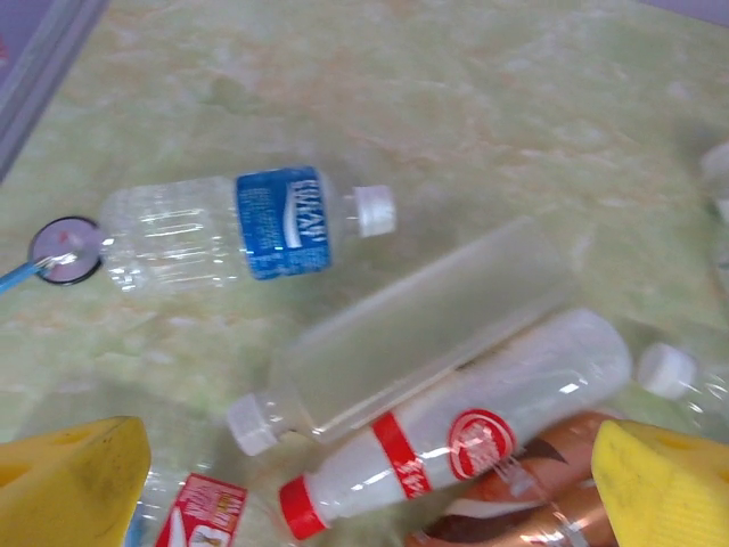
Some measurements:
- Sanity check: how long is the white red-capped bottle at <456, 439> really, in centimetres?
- That's around 20 centimetres.
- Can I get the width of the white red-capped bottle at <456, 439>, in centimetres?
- Close to 5 centimetres.
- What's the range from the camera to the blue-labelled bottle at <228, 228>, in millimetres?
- 238 millimetres from the camera.
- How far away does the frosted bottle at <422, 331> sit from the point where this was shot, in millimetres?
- It's roughly 242 millimetres from the lens.
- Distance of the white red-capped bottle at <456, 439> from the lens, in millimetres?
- Close to 226 millimetres.
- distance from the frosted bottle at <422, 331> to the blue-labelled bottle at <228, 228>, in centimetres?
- Approximately 12 centimetres.
